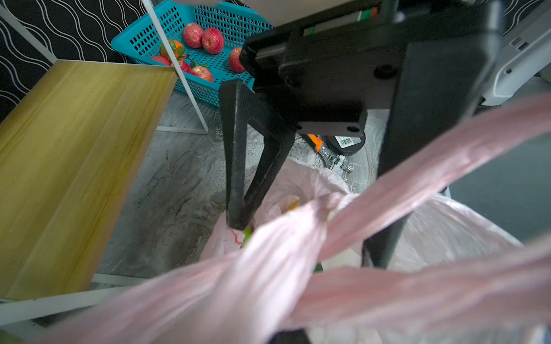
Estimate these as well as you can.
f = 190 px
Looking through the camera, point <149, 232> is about 34.6 cm away.
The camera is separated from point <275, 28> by 10.2 cm.
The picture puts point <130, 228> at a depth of 34.9 cm.
